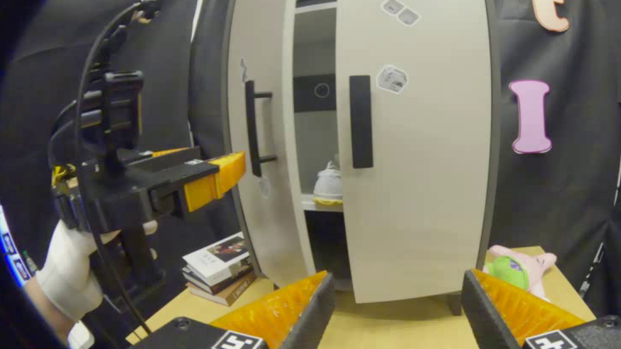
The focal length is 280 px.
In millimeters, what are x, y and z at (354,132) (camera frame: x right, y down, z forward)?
(64, -70, 397)

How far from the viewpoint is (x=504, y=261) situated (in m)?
0.586

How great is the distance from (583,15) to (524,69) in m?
0.444

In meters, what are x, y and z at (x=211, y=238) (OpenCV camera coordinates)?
(-0.481, 0.325, 1.186)

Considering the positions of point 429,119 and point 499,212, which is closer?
point 429,119

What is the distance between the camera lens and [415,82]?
1.247 ft

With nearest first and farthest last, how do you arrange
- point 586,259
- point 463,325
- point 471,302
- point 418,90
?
1. point 471,302
2. point 418,90
3. point 463,325
4. point 586,259

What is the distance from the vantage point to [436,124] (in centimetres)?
39.0

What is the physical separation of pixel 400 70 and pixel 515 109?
70.4 cm

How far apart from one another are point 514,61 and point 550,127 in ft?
1.066

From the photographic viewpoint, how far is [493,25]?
308 millimetres

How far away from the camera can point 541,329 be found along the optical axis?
0.057 metres

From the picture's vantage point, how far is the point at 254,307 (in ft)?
0.368

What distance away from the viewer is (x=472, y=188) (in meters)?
0.404

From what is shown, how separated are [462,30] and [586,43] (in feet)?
2.803

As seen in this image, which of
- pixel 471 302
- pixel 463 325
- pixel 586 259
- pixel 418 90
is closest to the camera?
pixel 471 302

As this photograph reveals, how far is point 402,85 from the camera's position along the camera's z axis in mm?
387

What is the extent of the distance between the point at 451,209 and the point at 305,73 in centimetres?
58.7

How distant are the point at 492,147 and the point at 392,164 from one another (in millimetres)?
176

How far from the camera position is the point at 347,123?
1.382 ft

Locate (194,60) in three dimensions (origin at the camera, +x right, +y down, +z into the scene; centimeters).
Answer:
(-54.8, -53.5, 101.7)

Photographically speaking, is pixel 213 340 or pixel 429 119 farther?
pixel 429 119

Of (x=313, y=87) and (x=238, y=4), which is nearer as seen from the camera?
(x=238, y=4)
